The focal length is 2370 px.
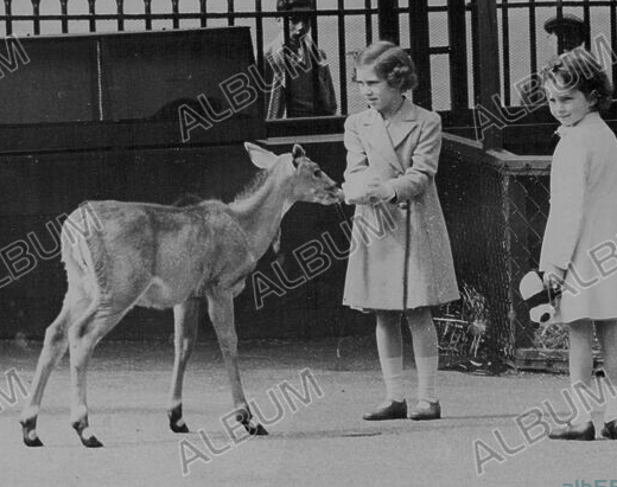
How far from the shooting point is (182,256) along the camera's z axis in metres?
10.2

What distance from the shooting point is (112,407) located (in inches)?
413

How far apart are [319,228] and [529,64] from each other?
7.74ft

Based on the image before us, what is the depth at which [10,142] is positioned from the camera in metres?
12.0

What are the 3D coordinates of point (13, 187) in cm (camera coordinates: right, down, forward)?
(-155, -29, 1244)

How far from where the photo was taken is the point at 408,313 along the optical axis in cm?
1082

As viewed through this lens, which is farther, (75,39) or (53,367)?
(75,39)

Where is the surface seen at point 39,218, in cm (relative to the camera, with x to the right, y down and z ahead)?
(-139, -13, 1230)

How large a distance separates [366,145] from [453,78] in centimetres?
298

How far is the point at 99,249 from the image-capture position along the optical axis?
32.4 feet

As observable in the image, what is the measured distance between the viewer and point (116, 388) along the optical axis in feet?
35.5

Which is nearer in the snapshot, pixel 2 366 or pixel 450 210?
pixel 2 366

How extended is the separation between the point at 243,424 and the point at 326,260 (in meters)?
3.69

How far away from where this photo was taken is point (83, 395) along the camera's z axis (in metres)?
9.66

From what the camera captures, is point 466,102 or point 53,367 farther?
point 466,102

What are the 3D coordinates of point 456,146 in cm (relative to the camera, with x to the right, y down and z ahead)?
(83, -55, 1337)

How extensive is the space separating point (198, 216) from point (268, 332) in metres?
2.53

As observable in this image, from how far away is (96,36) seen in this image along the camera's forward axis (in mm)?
11857

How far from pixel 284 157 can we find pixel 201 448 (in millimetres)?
1599

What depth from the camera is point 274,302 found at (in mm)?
13031

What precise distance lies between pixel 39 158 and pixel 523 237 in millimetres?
2633
